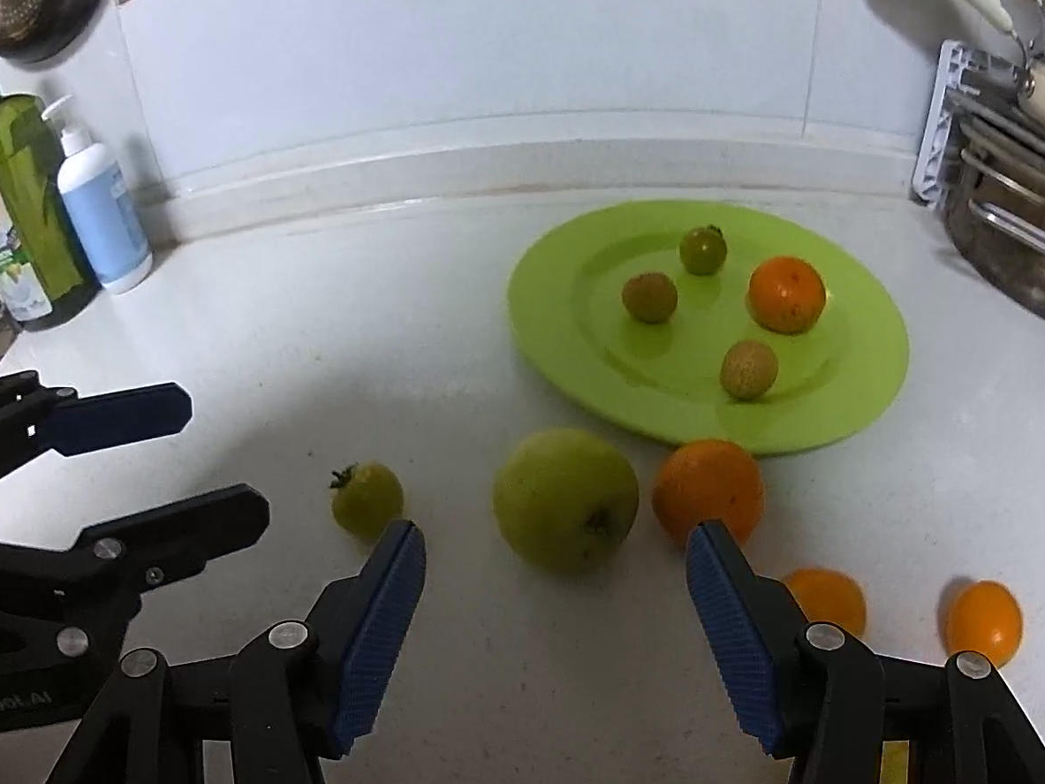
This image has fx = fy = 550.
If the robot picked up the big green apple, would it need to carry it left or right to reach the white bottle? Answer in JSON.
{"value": "left"}
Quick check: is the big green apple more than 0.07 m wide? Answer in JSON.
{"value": false}
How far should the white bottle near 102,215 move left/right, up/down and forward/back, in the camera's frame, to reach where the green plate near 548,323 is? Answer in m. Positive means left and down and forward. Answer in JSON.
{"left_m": -0.373, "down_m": 0.109, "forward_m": -0.047}
